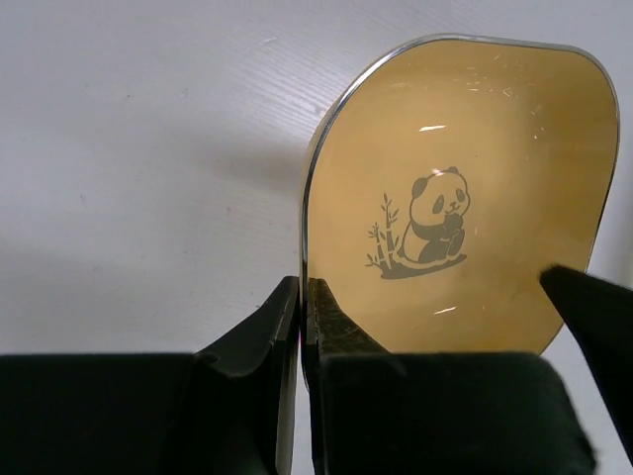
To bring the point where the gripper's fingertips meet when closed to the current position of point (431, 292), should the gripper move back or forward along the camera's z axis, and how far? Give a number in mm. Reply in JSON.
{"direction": "forward", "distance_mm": 28}

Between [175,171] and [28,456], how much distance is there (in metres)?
0.237

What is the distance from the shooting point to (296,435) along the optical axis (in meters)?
0.312

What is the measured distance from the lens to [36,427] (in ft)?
0.098

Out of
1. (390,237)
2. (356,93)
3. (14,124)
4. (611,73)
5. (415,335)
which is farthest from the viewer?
(611,73)

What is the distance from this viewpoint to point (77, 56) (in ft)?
0.722

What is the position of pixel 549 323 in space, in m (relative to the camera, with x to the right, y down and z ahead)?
(0.108, 0.038, 0.180)

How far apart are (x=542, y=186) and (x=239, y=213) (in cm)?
18.0

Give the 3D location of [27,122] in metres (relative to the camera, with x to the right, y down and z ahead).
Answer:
(-0.167, -0.069, 0.219)

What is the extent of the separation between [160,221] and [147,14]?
123 mm

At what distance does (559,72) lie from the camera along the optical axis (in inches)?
5.62

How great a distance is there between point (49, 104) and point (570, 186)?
276 millimetres

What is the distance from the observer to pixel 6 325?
0.769ft

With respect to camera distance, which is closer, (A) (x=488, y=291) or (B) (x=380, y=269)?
(B) (x=380, y=269)

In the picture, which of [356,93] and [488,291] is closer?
[356,93]

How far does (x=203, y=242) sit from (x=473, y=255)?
170mm

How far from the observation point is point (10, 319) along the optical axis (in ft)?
0.769

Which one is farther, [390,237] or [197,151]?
[197,151]

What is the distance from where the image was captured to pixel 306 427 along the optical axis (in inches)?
12.33

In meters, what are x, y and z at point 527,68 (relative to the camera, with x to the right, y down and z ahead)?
(0.078, -0.065, 0.143)

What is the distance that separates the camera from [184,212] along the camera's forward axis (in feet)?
0.831

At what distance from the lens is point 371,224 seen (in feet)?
0.491

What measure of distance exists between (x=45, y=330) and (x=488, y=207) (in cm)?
26.7

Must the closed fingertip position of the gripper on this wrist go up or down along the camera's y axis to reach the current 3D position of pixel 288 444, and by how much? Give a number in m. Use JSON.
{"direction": "down", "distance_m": 0.034}

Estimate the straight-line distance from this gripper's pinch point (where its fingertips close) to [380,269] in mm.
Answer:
33

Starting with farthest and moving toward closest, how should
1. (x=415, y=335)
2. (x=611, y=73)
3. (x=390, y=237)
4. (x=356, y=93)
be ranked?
(x=611, y=73), (x=415, y=335), (x=390, y=237), (x=356, y=93)

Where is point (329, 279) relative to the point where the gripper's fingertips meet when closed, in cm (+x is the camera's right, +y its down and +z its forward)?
(1.0, -0.2, 0.1)
